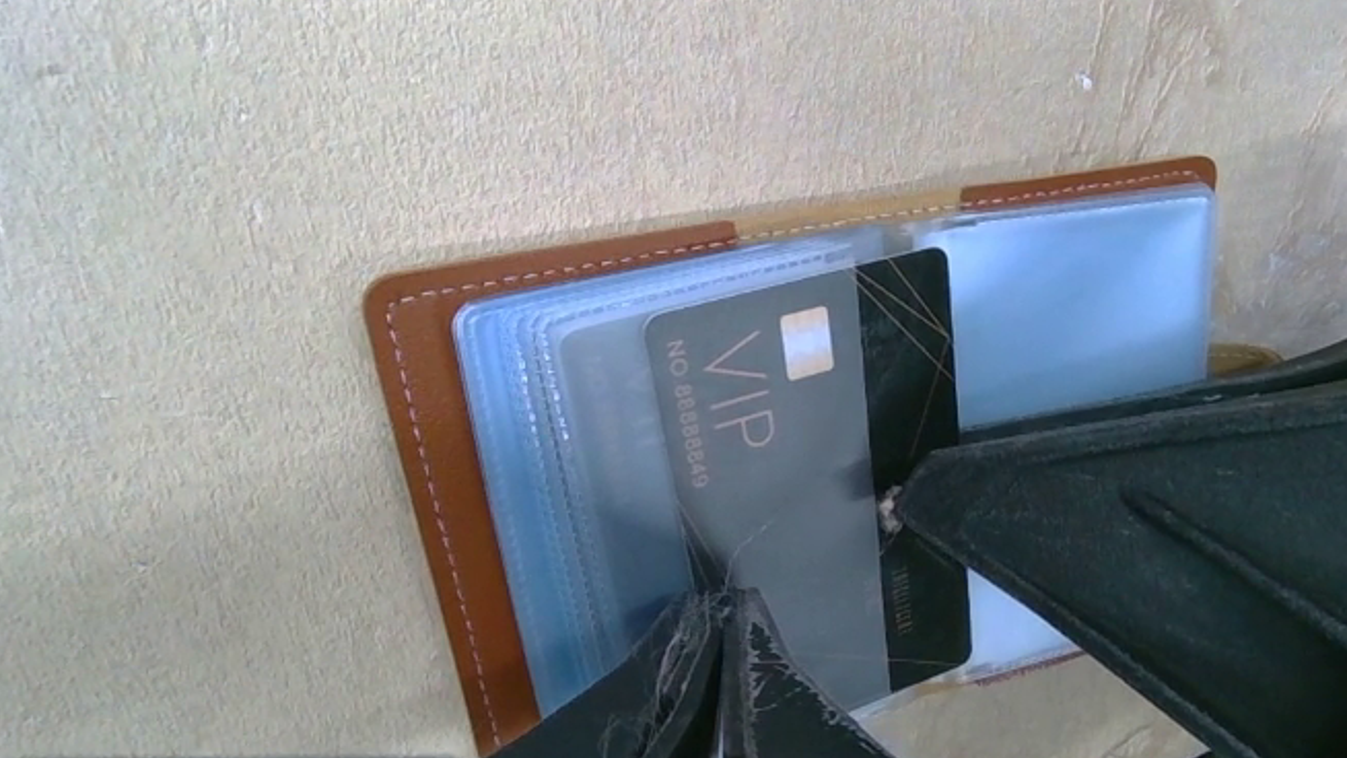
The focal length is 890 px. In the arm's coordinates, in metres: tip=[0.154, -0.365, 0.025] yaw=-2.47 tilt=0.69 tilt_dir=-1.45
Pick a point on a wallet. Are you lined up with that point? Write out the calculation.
Wallet: at (427, 431)
Spot straight below the gripper: (689, 574)
Error right in the picture ≈ -0.044 m
Error up in the picture ≈ 0.032 m
Picture right, in the arm's axes = (cos(yaw), sin(yaw)) = (cos(-2.47), sin(-2.47)) = (-0.783, -0.622)
Picture up, in the arm's axes = (-sin(yaw), cos(yaw)) = (0.622, -0.783)
Move = error right × picture right + error up × picture up = -0.044 × (-0.783, -0.622) + 0.032 × (0.622, -0.783) = (0.054, 0.002) m
Goal = tip + move = (0.154, -0.365) + (0.054, 0.002) = (0.208, -0.363) m
Distance to move = √(0.054² + 0.002²) = 0.054 m
Lined up (within 0.02 m)? 0.054 ≥ 0.02, so no
